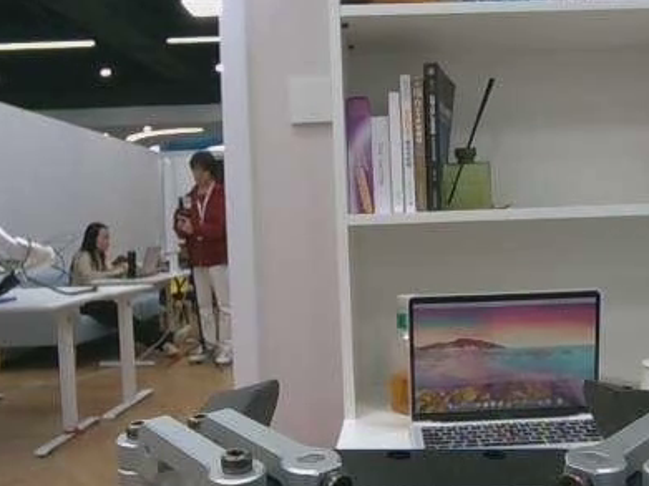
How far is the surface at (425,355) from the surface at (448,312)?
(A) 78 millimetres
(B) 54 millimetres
(A) 78 millimetres

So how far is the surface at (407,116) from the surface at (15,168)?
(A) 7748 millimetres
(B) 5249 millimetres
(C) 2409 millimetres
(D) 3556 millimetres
(B) 5249 millimetres

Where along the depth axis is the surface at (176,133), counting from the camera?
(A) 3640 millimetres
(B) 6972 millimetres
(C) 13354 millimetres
(B) 6972 millimetres

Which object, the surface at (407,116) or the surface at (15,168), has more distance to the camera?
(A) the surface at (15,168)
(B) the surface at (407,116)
(A) the surface at (15,168)

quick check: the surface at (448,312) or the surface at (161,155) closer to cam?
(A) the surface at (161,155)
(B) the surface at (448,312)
(B) the surface at (448,312)

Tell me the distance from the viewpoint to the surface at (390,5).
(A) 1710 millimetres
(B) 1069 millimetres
(B) 1069 millimetres

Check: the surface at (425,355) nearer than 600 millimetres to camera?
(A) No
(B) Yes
(A) No

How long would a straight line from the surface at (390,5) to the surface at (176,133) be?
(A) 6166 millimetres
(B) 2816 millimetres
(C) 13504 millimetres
(A) 6166 millimetres

